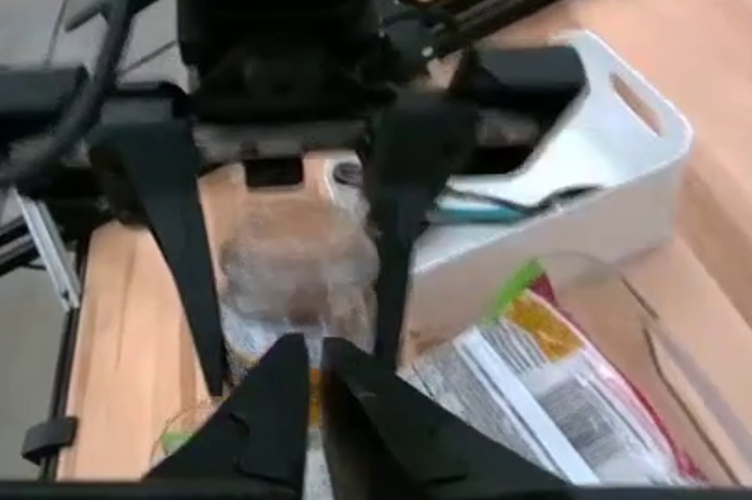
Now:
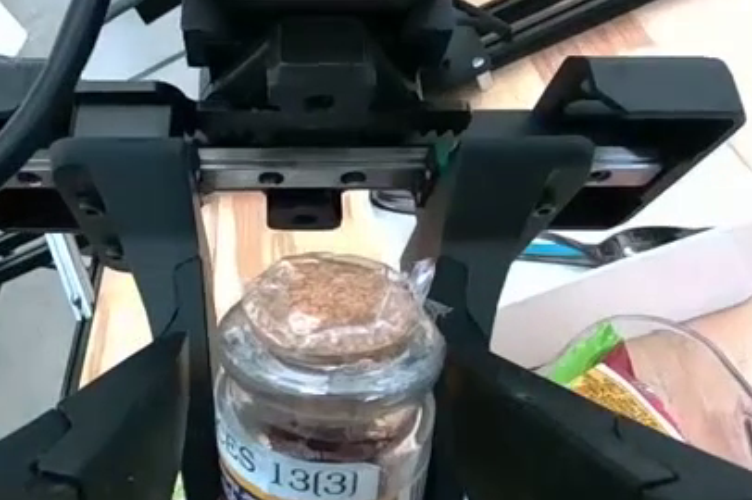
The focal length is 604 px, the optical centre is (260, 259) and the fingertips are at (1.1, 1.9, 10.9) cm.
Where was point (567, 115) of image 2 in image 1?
[467, 90]
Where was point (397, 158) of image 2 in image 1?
[343, 128]
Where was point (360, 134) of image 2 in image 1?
[314, 111]
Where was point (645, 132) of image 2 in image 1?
[522, 100]
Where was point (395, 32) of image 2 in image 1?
[337, 35]
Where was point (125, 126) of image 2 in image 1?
[139, 115]
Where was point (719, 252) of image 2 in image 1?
[629, 200]
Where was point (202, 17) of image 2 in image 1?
[193, 29]
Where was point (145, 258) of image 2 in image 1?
[160, 210]
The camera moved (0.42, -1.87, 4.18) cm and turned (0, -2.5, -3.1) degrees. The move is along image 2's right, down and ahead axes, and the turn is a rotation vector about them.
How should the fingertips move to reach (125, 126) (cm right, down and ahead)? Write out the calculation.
Same point in image 1: (139, 115)
Lens distortion: small
With the camera's turn undone = (139, 115) rotated by (0, 2.5, 3.1) degrees = (174, 110)
Shift in x = 174 - 125 = 49 px
Pixels from centre = 174 - 260 = -86 px
Depth = (focal length · move right - pixels from centre · move ahead) / shift = (604 · 0.42 - (-86) · 4.18) / 49 = (253.68 - (-359.48)) / 49 = 613.16 / 49 = 12.5 cm
Right of the camera = (x - centre x) · depth / focal length = (125 - 260) · 12.5 / 604 = -2.8 cm
Down from the camera = (y - centre y) · depth / focal length = (126 - 259) · 12.5 / 604 = -2.8 cm
Offset = (right, down, depth) - fingertips = (-2.8, -2.8, 12.5) - (1.1, 1.9, 10.9) = (-3.9, -4.7, 1.6) cm
Between the fingers? no
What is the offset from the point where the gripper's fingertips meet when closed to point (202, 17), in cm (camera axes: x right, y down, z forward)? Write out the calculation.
Same point in image 1: (193, 29)
Lens distortion: small
With the camera's turn undone = (193, 29) rotated by (0, 2.5, 3.1) degrees = (232, 27)
Shift in x = 232 - 202 = 30 px
Pixels from centre = 232 - 260 = -28 px
Depth = (focal length · move right - pixels from centre · move ahead) / shift = (604 · 0.42 - (-28) · 4.18) / 30 = (253.68 - (-117.04)) / 30 = 370.72 / 30 = 12.4 cm
Right of the camera = (x - centre x) · depth / focal length = (202 - 260) · 12.4 / 604 = -1.2 cm
Down from the camera = (y - centre y) · depth / focal length = (17 - 259) · 12.4 / 604 = -5.0 cm
Offset = (right, down, depth) - fingertips = (-1.2, -5.0, 12.4) - (1.1, 1.9, 10.9) = (-2.3, -6.9, 1.5) cm
Between the fingers? no
